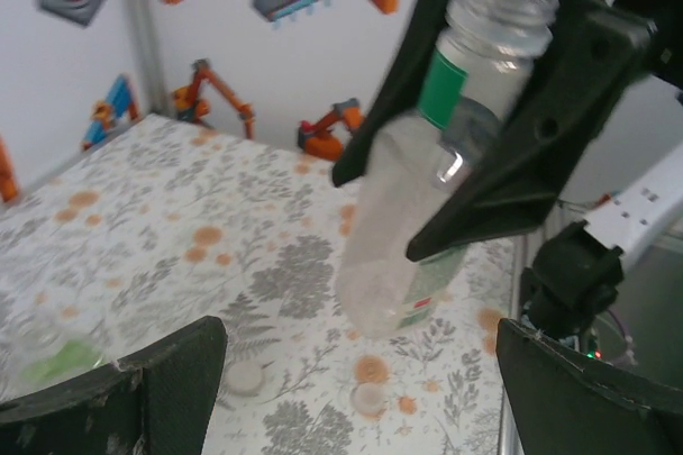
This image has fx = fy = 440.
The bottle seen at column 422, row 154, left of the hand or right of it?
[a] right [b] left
[a] right
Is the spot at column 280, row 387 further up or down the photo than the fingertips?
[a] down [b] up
[a] down
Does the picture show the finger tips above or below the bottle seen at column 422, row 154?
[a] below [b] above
[a] below
